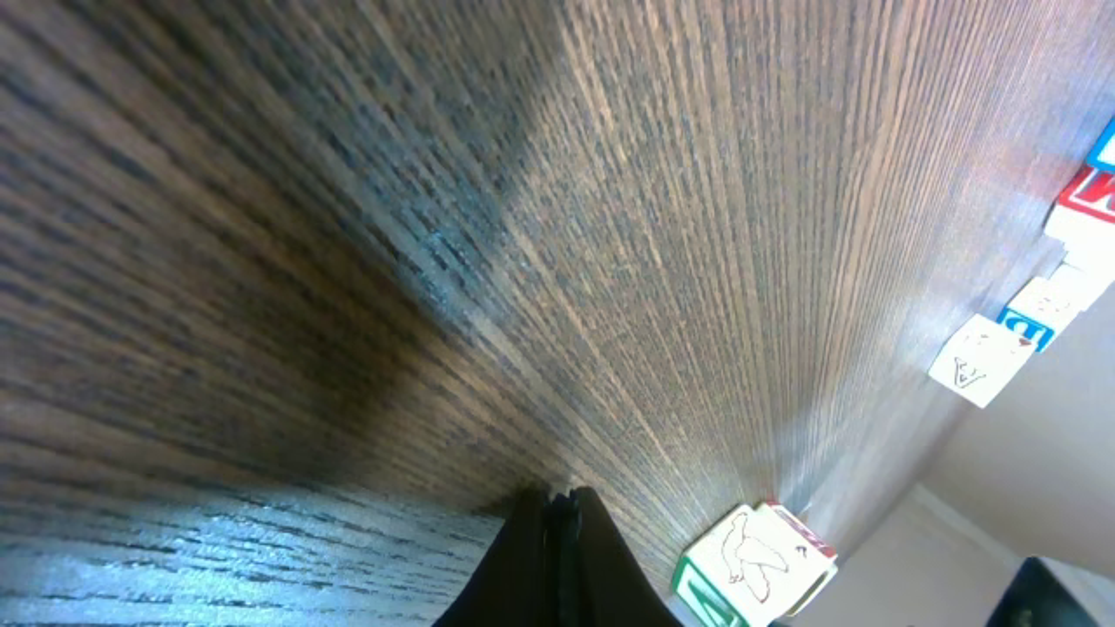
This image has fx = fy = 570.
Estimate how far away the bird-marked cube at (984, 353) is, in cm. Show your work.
True size ≈ 4.1 cm
Edges: (959, 395), (1002, 325)
Apparent size = sqrt((1002 - 959)^2 + (395 - 325)^2) = 82 px
Depth = focal length * true size / apparent size = 570 * 4.1 / 82 = 28.5 cm
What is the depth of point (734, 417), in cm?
13.7
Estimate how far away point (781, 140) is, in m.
0.081
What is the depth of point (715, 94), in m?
0.067
